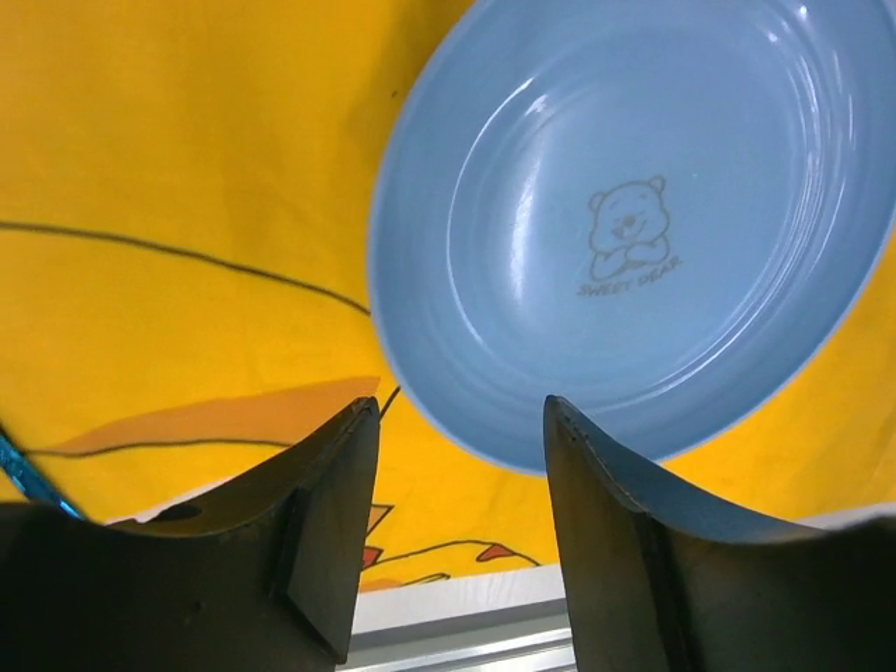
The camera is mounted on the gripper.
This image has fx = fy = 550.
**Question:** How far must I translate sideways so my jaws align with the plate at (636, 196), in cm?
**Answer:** About 6.5 cm to the right.

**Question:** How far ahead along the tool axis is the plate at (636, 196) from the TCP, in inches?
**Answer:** Roughly 3.5 in ahead of the tips.

